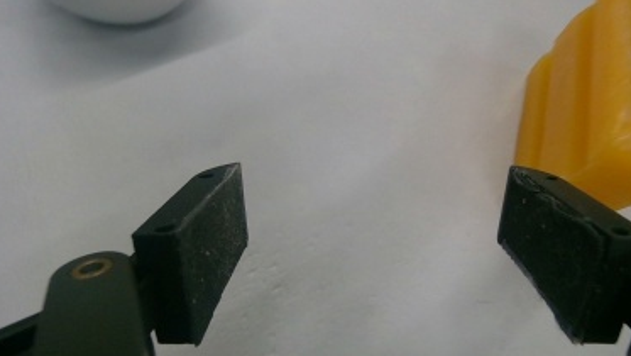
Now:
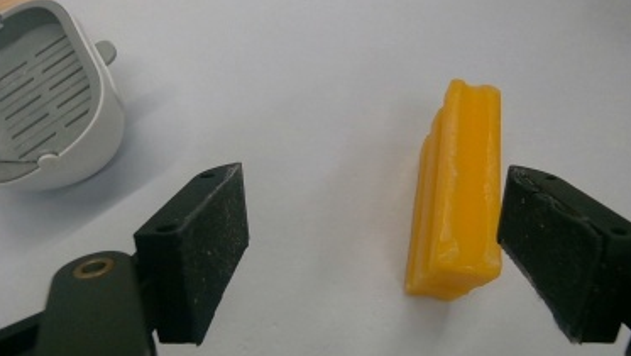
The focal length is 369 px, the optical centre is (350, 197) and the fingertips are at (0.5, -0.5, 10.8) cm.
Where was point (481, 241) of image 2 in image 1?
out of view
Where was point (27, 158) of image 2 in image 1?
out of view
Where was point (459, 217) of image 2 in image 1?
out of view
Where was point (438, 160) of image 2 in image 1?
[592, 51]
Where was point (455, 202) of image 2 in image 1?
out of view
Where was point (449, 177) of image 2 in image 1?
[624, 58]
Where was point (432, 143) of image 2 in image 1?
[565, 48]
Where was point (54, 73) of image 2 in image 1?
out of view
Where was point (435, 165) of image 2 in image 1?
[584, 59]
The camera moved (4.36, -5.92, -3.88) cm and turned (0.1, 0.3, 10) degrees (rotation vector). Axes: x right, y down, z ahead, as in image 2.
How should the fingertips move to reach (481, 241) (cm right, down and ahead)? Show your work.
Match in image 1: out of view, so can't triangulate
Depth ≈ 16.1 cm
Right of the camera = (x - centre x) × depth / focal length = (481 - 350) × 16.1 / 369 = 5.7 cm
Down from the camera = (y - centre y) × depth / focal length = (241 - 197) × 16.1 / 369 = 1.9 cm
Offset = (right, down, depth) - fingertips = (5.7, 1.9, 16.1) - (0.5, -0.5, 10.8) = (5.2, 2.4, 5.3) cm
Between the fingers? no
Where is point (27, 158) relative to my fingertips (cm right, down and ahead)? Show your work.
Match in image 1: out of view, so can't triangulate
Depth ≈ 21.0 cm
Right of the camera ≈ -18.6 cm
Down from the camera ≈ -2.2 cm
Offset = (right, down, depth) - fingertips = (-18.6, -2.2, 21.0) - (0.5, -0.5, 10.8) = (-19.1, -1.7, 10.2) cm
Between the fingers? no
